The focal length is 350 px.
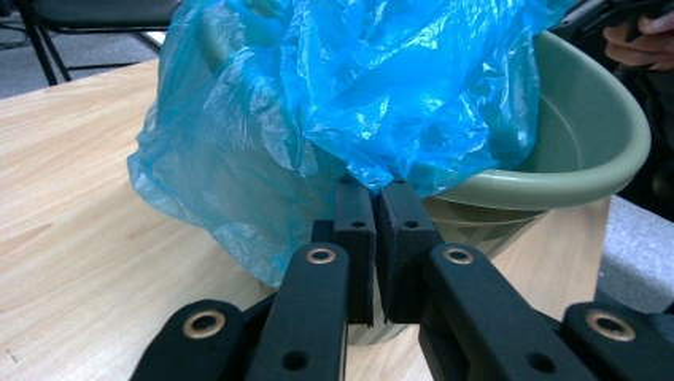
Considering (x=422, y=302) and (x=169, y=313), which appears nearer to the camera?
(x=422, y=302)

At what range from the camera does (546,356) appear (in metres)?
0.05

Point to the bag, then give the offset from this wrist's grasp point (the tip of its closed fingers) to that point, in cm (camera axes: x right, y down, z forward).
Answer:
(358, 96), offset (-0.2, -4.1, 0.8)

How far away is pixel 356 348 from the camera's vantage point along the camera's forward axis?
25.7 cm

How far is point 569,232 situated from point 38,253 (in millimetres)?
509

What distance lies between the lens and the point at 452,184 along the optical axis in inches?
4.35

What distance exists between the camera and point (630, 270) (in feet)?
4.02

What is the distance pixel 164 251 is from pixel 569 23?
35.8 cm

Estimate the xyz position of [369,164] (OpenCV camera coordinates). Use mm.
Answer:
(10, -8, 107)

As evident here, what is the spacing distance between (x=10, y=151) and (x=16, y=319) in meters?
0.18

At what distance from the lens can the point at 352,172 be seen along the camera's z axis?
0.10 metres

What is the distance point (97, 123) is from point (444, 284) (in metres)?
0.43

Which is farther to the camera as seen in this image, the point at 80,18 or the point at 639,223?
the point at 639,223

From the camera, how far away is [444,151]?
119 millimetres

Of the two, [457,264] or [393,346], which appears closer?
[457,264]

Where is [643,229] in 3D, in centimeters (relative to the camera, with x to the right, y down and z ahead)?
(124.1, 15.6, 138.9)

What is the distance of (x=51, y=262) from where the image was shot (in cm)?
25.9

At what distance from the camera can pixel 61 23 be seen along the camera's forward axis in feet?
2.84
